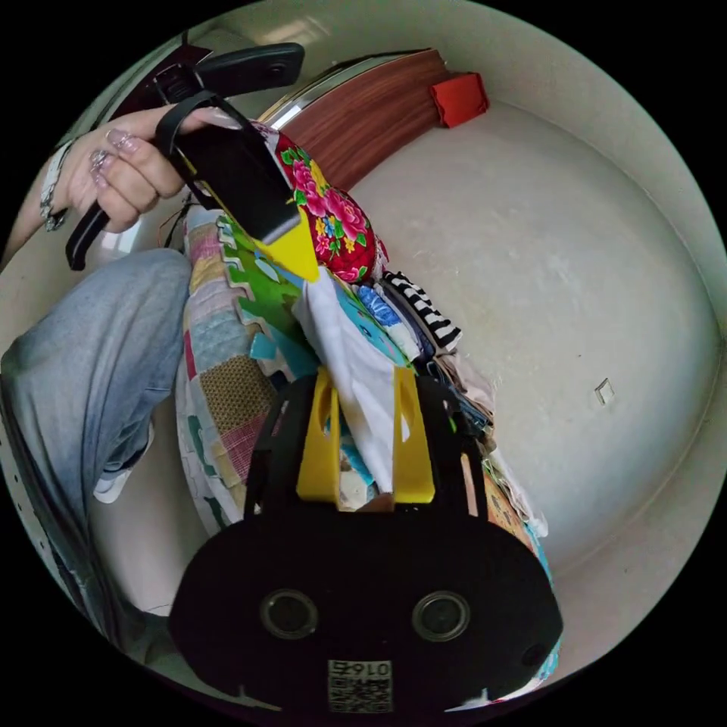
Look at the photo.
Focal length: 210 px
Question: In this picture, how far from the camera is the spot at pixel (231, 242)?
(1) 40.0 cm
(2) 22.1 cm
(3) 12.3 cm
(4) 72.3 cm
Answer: 1

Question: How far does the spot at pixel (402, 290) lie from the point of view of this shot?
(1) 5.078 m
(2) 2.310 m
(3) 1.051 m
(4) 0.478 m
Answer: 3

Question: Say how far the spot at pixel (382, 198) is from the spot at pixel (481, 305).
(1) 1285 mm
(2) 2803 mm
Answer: 1

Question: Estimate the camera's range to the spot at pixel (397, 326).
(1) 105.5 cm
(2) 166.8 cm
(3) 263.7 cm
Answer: 1

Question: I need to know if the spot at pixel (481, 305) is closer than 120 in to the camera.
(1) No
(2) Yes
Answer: 2

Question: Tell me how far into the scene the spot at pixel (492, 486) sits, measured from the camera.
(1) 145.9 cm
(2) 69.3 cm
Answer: 2

